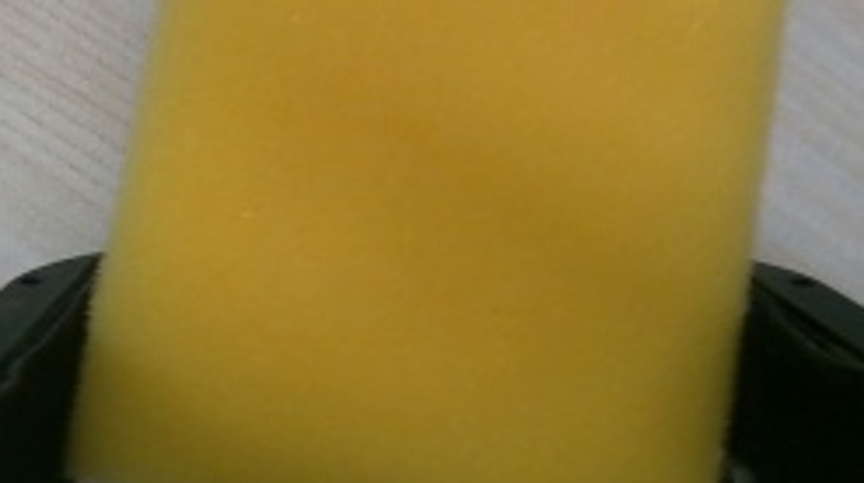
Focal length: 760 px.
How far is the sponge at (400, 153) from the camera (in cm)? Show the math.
Physical span ≈ 6.4 cm
Endpoints: (140, 113), (755, 208)
Span in pixels = sqrt((755 - 140)^2 + (208 - 113)^2) = 622 px
Depth = focal length * physical span / span in pixels = 760 * 6.4 / 622 = 7.8 cm
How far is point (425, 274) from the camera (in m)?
0.075
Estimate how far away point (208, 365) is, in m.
0.075
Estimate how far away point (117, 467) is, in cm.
7.6
